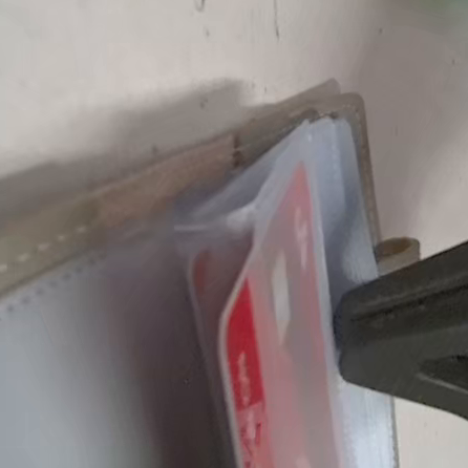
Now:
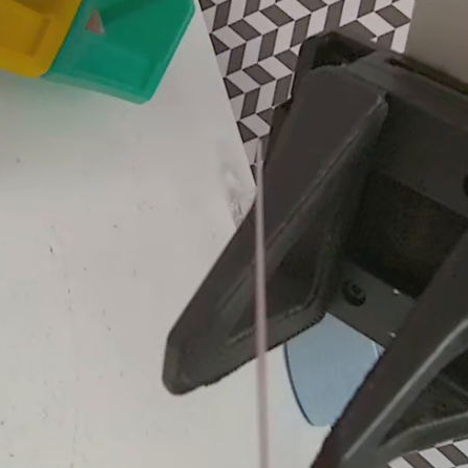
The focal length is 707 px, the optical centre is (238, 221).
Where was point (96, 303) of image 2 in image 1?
out of view
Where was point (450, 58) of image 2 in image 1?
moved
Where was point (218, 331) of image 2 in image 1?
moved
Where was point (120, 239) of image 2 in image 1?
out of view
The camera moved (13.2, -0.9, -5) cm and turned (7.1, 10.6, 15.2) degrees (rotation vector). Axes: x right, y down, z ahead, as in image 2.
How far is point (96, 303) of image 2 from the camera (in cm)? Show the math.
In image 1: out of view, so can't triangulate
Depth ≈ 39.1 cm
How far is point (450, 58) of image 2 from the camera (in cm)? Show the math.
In image 1: it moved, so can't triangulate
Depth ≈ 18.5 cm
